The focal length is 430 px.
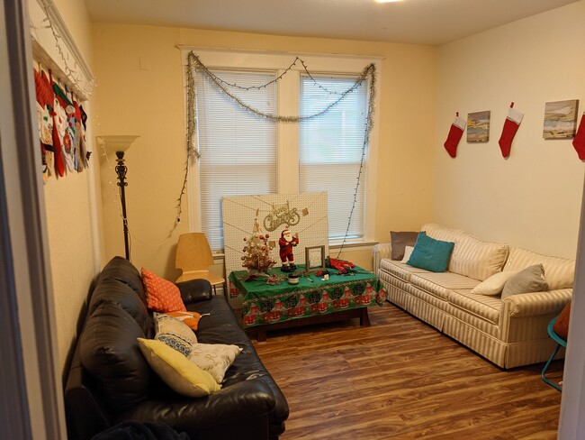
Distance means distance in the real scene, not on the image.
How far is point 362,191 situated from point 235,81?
5.95 feet

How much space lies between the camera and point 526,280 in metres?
3.14

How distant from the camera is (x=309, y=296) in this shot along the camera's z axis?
3.67 metres

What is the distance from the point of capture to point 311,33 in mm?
4184

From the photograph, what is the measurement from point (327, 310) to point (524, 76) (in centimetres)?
268

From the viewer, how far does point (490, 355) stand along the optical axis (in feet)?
10.4

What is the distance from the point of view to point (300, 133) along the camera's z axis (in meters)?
4.48

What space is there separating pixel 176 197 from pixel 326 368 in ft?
7.08

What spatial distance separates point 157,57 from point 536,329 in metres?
3.89

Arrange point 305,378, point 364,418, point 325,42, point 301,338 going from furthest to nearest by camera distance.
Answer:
point 325,42 → point 301,338 → point 305,378 → point 364,418

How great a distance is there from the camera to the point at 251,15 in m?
3.60

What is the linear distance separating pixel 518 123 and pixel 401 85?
53.9 inches

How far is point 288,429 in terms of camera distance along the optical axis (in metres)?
2.45

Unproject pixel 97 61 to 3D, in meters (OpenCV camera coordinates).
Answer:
(-1.74, -1.41, 3.79)

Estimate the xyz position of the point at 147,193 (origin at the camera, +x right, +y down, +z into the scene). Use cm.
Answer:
(-139, -25, 407)

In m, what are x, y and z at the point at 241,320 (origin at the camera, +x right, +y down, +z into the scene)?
(-0.44, 0.87, 3.70)

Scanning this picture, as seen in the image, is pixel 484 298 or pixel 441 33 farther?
pixel 441 33

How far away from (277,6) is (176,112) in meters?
1.37

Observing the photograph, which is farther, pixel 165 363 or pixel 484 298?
pixel 484 298

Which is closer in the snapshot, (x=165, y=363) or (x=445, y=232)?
(x=165, y=363)

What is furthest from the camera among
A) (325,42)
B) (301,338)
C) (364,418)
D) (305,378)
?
(325,42)

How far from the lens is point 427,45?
4711 mm

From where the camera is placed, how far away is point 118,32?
380 cm
